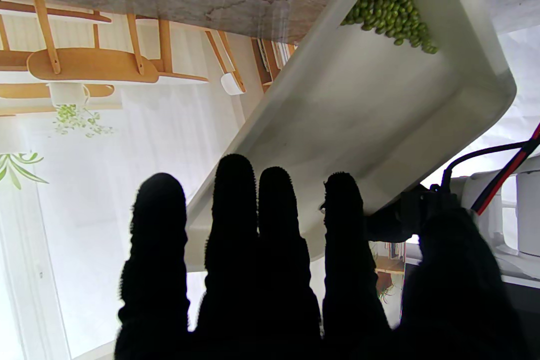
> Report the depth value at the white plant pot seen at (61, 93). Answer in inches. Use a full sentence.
Looking through the camera, the white plant pot seen at (61, 93) is about 16.1 inches away.
